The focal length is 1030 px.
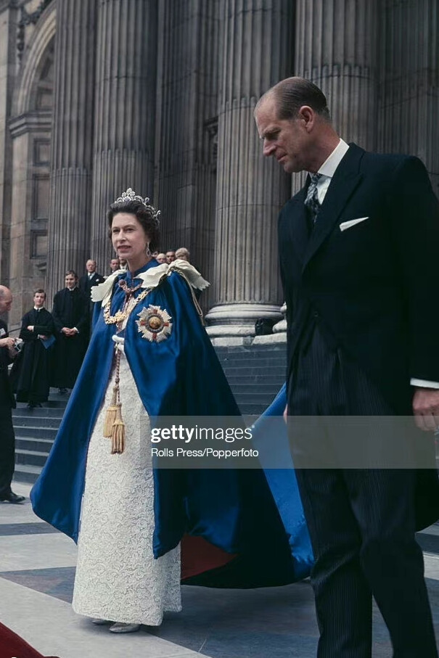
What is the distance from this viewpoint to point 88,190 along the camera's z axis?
18.8 meters

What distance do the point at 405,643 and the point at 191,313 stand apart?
2.17 metres

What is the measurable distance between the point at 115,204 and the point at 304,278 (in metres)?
1.82

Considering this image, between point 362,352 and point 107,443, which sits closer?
point 362,352

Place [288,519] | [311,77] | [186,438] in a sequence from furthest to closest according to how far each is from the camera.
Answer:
[311,77] → [288,519] → [186,438]

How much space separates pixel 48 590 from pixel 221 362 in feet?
26.4

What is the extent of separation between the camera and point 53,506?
4.59 m

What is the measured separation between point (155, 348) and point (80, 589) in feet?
3.46

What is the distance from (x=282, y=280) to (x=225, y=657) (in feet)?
4.89

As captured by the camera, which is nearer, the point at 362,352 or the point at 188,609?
the point at 362,352

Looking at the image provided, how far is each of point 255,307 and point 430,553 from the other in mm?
7555

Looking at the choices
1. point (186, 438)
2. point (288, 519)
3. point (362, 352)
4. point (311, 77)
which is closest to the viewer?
point (362, 352)

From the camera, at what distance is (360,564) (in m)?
2.86

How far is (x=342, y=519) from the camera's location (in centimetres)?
287

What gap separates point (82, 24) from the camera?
62.0ft

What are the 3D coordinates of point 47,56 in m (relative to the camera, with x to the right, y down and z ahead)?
(-3.92, -6.21, 23.50)

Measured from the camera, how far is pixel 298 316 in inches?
117

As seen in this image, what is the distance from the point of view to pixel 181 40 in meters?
19.5

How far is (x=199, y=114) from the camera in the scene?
18.9 metres

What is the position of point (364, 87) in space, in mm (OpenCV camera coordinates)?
(1740, -2897, 12375)

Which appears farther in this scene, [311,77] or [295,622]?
[311,77]

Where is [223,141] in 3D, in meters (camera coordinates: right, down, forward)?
(0.05, -2.60, 14.29)

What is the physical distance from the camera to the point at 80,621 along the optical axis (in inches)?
169
